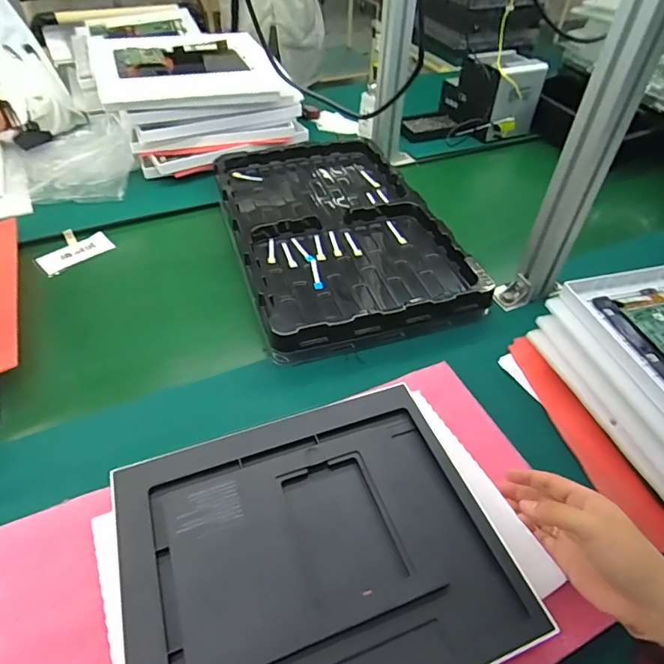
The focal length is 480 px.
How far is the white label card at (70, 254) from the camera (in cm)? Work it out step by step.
Edges: (37, 264), (104, 233)
Real span ≈ 11.6 cm
Span in the image = sqrt((104 - 37)^2 + (264 - 233)^2) = 74 px
Distance = focal length * real span / span in the image = 480 * 11.6 / 74 = 75.2 cm
